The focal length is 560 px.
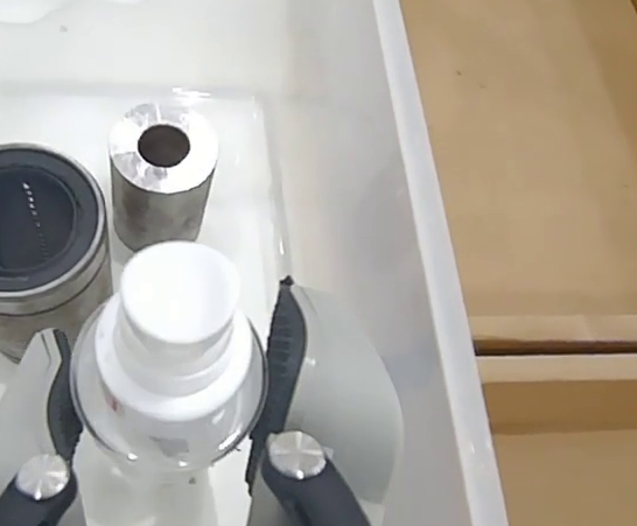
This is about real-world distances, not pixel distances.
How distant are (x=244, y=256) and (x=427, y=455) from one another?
12.8cm

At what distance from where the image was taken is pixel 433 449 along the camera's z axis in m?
0.135

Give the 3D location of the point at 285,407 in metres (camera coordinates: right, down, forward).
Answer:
(-0.006, 0.027, 0.103)

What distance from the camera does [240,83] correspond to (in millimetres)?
269

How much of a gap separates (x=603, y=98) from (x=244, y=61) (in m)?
0.196

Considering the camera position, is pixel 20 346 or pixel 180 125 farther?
pixel 180 125

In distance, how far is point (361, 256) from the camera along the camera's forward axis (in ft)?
0.587

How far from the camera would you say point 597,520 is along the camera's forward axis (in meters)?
0.230

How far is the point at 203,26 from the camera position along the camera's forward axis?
0.783ft

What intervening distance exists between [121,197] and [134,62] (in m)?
0.084

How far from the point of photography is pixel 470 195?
28.2 cm

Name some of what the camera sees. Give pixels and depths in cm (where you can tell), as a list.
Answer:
- white cap (173, 359): 8.6 cm
- grey metal sleeve (161, 176): 18.6 cm
- black ring bearing (15, 236)
- clear plastic bin (418, 231)

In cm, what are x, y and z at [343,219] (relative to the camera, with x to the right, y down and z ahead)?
(0.7, -1.4, 19.3)

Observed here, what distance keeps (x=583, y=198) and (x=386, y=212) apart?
0.173 meters

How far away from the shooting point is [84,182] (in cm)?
15.7

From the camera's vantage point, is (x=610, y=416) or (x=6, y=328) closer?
(x=6, y=328)

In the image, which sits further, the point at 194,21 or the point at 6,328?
the point at 194,21

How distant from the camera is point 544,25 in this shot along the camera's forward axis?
0.348m
